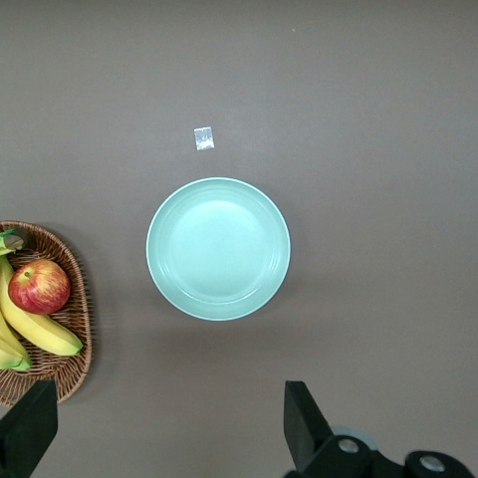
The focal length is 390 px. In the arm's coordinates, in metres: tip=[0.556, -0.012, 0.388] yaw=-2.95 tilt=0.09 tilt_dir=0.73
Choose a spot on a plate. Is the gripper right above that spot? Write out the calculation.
Plate: pixel (218, 241)
Where the gripper would land: (209, 251)
Gap right in the picture ~ 0.013 m
Gap up in the picture ~ 0.014 m
Picture right, in the arm's axes = (cos(yaw), sin(yaw)) = (cos(-2.95), sin(-2.95)) = (-0.982, -0.190)
Picture up, in the arm's axes = (-sin(yaw), cos(yaw)) = (0.190, -0.982)
Move = gap right * picture right + gap up * picture up = 0.013 * (-0.982, -0.190) + 0.014 * (0.190, -0.982) = (-0.010, -0.016) m
Goal = tip + move = (0.556, -0.012) + (-0.010, -0.016) = (0.546, -0.028) m
Distance to move = sqrt((-0.010)**2 + (-0.016)**2) = 0.019 m
Lined up (within 0.02 m)? 0.019 < 0.02, so yes
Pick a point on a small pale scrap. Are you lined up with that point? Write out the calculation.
Small pale scrap: pixel (203, 133)
Where the gripper would land: (209, 251)
Gap right in the picture ~ -0.006 m
Gap up in the picture ~ 0.163 m
Picture right, in the arm's axes = (cos(yaw), sin(yaw)) = (cos(-2.95), sin(-2.95)) = (-0.982, -0.190)
Picture up, in the arm's axes = (-sin(yaw), cos(yaw)) = (0.190, -0.982)
Move = gap right * picture right + gap up * picture up = -0.006 * (-0.982, -0.190) + 0.163 * (0.190, -0.982) = (0.037, -0.159) m
Goal = tip + move = (0.556, -0.012) + (0.037, -0.159) = (0.593, -0.171) m
Distance to move = sqrt(0.037**2 + (-0.159)**2) = 0.163 m
Lined up (within 0.02 m)? 0.163 >= 0.02, so no
